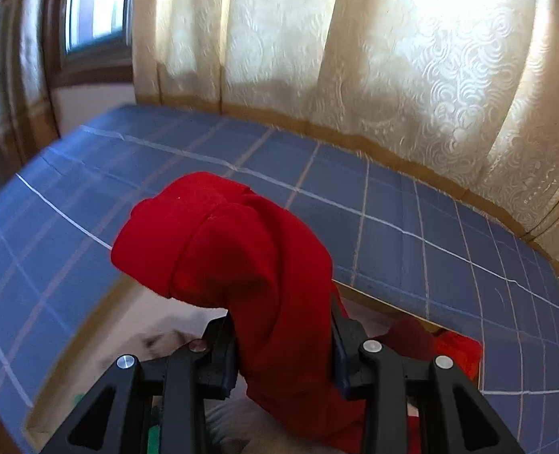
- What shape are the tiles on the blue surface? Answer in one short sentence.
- The tiles are rectangular.
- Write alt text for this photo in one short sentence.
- A black gripper holds a crumpled red cloth above an open container on a blue tiled surface.
- Which one's nearer, the curtains @ (360, 59) or the spot at pixel (418, 307)?
- The closer one is the spot at pixel (418, 307).
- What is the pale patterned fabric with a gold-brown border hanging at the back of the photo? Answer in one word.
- Curtain
- What's the distance from my viewpoint to the spot at pixel (428, 265)?
- I'd say 25.4 centimetres.
